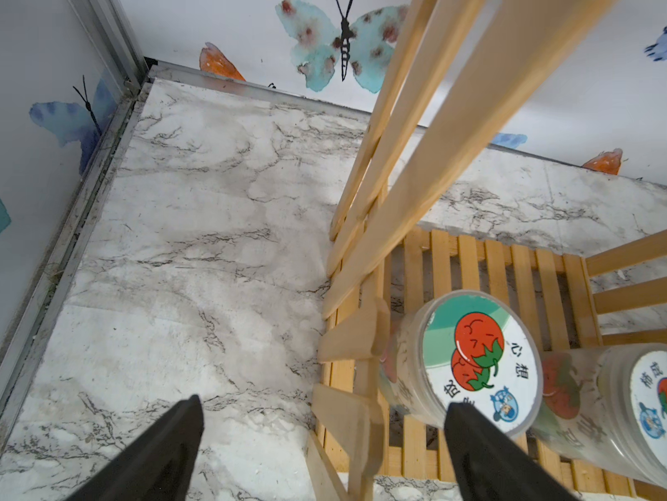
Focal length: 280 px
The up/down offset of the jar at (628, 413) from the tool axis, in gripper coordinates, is 2.9 in down.
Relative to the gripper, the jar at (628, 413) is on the right.
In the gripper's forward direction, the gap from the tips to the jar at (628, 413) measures 2.0 in.
